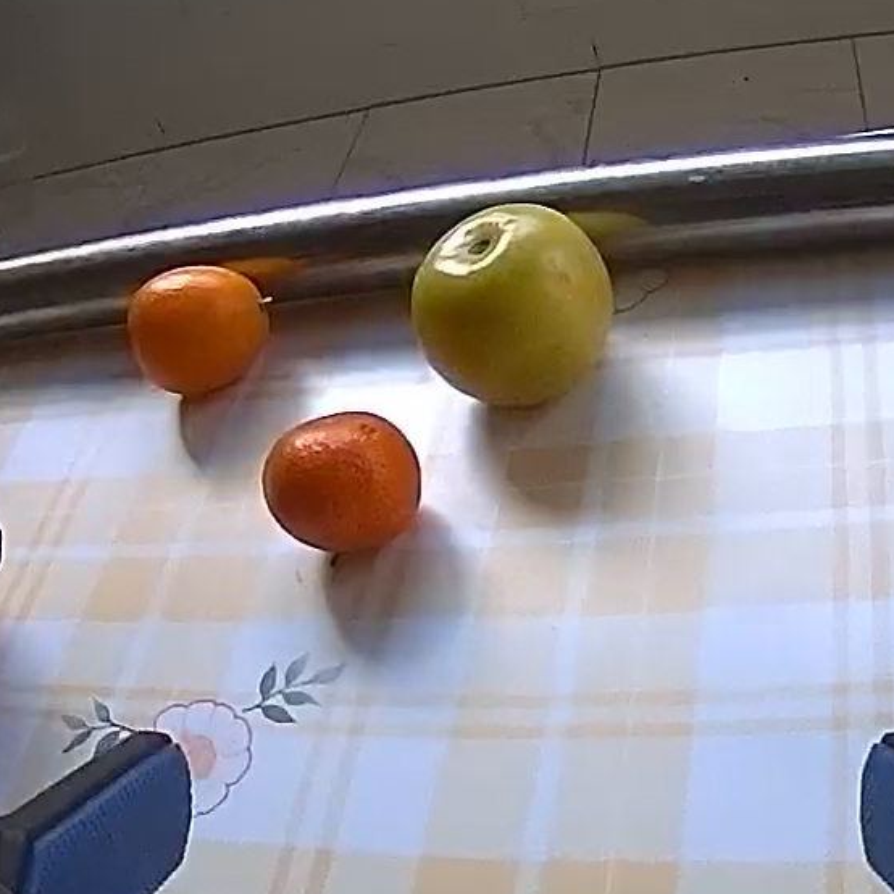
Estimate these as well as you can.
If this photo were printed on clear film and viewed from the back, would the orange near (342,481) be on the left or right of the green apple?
Right
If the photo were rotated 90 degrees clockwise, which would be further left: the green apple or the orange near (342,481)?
The orange
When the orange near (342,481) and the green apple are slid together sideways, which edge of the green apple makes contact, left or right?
Left
